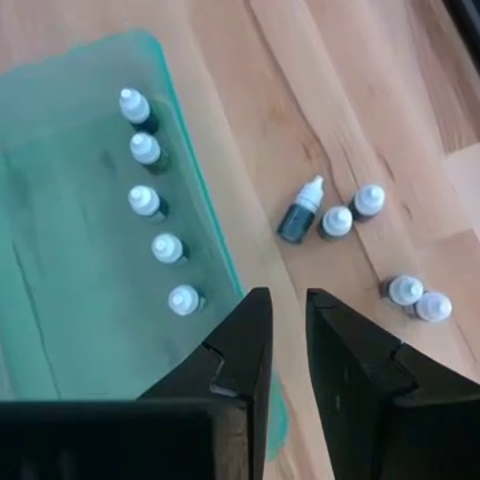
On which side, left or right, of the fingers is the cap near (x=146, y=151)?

left

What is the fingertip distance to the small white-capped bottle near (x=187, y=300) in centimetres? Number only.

15.8

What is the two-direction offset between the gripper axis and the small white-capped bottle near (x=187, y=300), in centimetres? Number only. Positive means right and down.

[-5.1, 7.0]

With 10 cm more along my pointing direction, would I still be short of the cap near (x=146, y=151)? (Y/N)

Y

